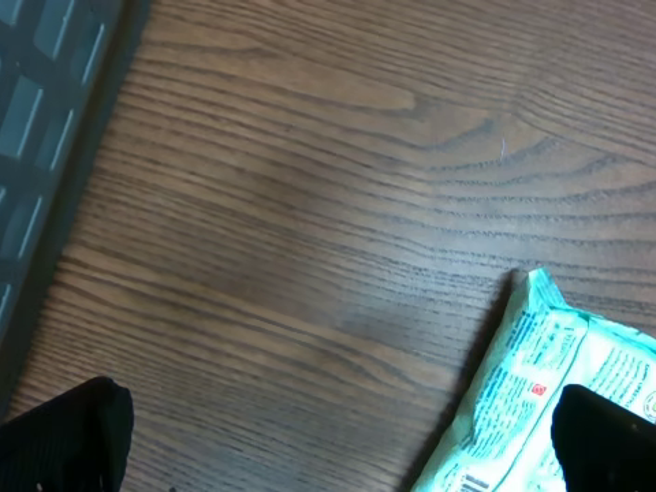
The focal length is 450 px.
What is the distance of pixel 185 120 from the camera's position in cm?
22.2

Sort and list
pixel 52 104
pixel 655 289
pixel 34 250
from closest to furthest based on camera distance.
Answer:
pixel 52 104, pixel 34 250, pixel 655 289

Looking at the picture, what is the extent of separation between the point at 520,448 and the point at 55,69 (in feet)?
0.77

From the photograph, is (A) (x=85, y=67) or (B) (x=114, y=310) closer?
(A) (x=85, y=67)

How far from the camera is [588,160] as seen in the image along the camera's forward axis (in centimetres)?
21.3

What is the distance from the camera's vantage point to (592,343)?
17.8 centimetres

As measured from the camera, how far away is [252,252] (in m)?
0.22

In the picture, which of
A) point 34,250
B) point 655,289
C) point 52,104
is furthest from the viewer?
point 655,289

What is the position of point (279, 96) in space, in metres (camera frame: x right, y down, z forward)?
(-0.024, -0.074, 0.221)

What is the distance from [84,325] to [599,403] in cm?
21.8

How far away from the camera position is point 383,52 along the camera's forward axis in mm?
221

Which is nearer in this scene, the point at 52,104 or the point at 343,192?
the point at 52,104

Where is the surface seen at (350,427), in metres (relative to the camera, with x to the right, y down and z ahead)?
(0.011, 0.086, 0.210)

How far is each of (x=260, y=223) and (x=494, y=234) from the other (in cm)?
11.3

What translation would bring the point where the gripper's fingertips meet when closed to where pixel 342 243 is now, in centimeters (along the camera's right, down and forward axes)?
(0.6, -3.5, 12.0)

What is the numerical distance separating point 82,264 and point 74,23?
4.34 inches

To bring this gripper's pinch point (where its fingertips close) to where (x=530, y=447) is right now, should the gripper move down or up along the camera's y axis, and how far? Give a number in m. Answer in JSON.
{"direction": "down", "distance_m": 0.051}

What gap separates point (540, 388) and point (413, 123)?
0.13 metres

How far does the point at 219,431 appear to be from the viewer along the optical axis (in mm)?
212

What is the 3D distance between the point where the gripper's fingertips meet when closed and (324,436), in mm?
128

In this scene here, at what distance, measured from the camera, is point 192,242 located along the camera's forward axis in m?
0.22

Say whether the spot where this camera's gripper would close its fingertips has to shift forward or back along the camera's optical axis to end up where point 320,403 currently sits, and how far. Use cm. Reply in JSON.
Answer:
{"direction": "forward", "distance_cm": 11.6}

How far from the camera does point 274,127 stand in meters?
0.22

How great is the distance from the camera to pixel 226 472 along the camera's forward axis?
8.30 inches

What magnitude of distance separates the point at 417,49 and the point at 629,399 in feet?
0.60

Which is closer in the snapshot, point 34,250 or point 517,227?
point 34,250

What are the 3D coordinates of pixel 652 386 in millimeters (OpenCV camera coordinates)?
(132, 57, 175)
